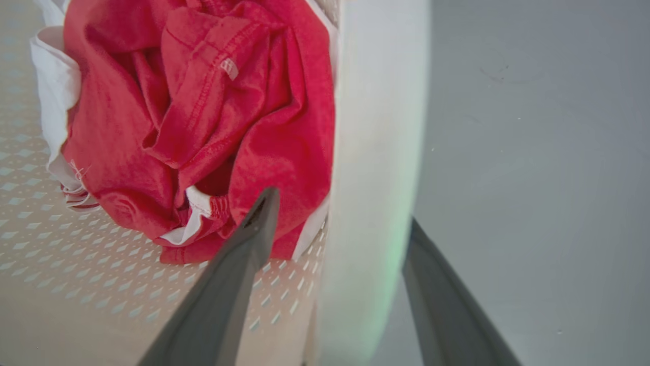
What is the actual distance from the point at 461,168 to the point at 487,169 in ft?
0.066

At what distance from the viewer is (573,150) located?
18.3 cm

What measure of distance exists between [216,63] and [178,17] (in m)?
0.036

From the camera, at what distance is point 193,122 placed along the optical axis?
16.6 cm

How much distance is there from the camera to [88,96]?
6.66 inches

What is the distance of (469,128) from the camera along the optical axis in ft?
0.635

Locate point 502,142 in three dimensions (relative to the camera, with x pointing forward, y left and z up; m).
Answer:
(0.191, -0.140, 0.029)

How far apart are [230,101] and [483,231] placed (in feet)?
0.721

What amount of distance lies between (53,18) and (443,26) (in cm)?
28.4

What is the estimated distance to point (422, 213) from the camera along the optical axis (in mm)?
211

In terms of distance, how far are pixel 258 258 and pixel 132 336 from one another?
0.382ft

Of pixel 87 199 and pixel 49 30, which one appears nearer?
pixel 49 30

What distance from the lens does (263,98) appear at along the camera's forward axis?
171mm

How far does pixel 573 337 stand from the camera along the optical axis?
19.5cm

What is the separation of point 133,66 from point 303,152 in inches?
4.90

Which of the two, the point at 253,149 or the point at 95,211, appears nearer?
the point at 253,149

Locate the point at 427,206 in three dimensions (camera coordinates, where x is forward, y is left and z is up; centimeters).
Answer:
(21.0, -8.8, -2.2)

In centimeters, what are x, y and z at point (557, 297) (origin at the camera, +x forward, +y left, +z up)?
(19.4, -19.1, -9.5)

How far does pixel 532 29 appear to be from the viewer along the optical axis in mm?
172

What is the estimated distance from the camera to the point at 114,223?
0.223 meters
